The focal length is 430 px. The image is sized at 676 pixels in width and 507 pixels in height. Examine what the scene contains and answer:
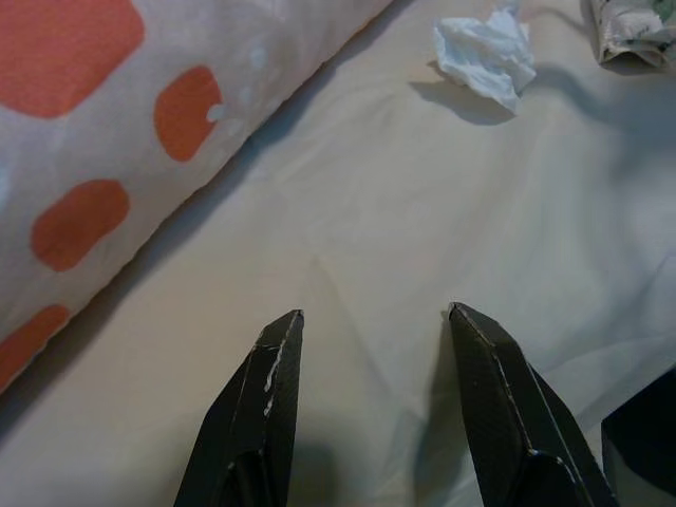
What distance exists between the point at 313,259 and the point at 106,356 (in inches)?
2.41

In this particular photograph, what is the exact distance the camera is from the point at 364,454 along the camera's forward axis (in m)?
0.10

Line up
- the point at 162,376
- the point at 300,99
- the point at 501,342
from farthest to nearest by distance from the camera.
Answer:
1. the point at 300,99
2. the point at 162,376
3. the point at 501,342

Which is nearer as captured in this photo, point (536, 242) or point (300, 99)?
point (536, 242)

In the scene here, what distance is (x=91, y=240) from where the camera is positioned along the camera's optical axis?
3.83 inches

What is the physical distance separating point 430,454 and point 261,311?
0.06m

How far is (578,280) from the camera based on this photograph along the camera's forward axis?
0.13 meters

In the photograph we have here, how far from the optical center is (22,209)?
8.0 cm

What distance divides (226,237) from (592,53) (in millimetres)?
178

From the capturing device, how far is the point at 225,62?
0.382 ft

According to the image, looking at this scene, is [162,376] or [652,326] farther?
[652,326]

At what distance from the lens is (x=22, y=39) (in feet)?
0.26

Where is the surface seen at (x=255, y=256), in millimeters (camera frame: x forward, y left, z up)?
(131, 26, -1)

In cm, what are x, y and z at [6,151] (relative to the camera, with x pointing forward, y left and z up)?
(7.7, 6.0, 1.8)

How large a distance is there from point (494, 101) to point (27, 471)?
0.613 ft

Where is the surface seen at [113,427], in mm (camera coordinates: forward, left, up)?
(102, 55, -42)

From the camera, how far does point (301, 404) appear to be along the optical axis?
4.18 inches

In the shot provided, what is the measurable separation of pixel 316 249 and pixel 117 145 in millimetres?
60

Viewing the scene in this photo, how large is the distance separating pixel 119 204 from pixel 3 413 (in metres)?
0.06

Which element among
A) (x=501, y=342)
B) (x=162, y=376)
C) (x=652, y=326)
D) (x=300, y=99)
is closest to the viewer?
(x=501, y=342)

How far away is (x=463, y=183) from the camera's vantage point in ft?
0.47

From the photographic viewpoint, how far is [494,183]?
0.14 meters
